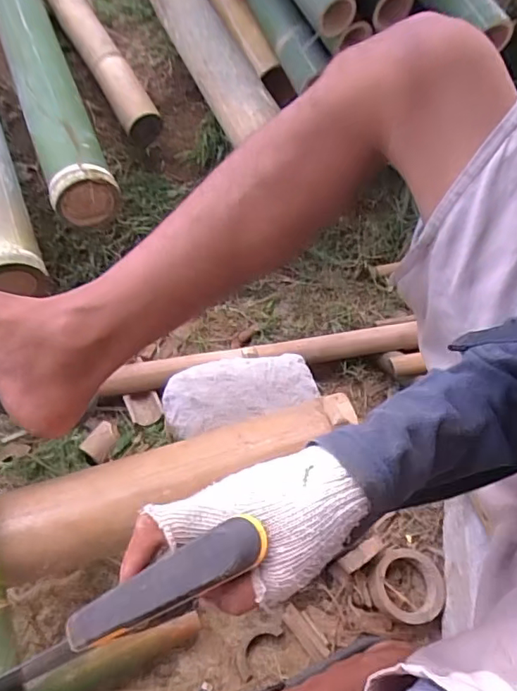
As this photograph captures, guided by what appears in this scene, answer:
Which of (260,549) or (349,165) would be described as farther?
(349,165)

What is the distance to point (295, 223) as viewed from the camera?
44.8 centimetres

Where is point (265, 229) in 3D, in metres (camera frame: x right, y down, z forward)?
(0.006, -0.095, 0.434)

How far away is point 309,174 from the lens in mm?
433

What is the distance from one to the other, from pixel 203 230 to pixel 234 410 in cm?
25.7

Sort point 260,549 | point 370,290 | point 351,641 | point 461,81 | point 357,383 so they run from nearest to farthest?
1. point 260,549
2. point 461,81
3. point 351,641
4. point 357,383
5. point 370,290

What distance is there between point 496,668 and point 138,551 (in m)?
0.238

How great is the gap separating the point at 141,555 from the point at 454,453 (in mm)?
204

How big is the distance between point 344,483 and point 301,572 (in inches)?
2.15

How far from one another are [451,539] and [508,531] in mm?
184

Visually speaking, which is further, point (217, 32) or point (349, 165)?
point (217, 32)

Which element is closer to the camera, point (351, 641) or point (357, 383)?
point (351, 641)

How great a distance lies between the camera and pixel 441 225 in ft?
1.490

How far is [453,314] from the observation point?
47.1 cm

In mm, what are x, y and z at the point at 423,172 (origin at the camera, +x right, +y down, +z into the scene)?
(148, -155, 474)

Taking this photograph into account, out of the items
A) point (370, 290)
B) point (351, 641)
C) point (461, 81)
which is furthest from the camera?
point (370, 290)

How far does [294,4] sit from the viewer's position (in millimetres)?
726

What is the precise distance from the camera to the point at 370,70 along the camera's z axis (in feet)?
1.346

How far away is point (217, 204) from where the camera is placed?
0.445 m

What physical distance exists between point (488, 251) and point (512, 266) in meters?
0.023

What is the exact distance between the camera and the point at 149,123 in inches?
32.62

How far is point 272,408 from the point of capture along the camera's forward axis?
0.635m

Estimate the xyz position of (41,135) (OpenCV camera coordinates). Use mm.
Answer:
(-275, -265, 668)
